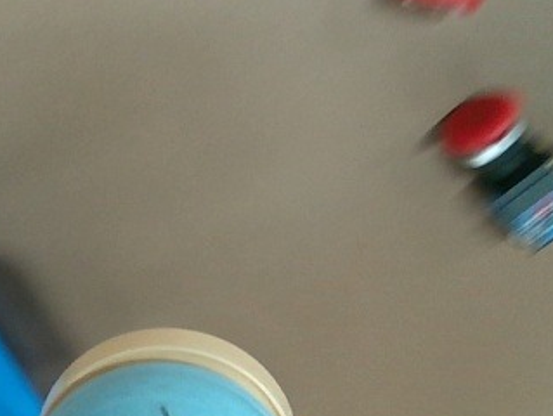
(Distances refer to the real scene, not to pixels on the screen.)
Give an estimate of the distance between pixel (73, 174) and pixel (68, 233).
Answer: 3.2 cm
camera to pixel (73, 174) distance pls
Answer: 32.9 cm
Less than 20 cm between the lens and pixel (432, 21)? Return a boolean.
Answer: false
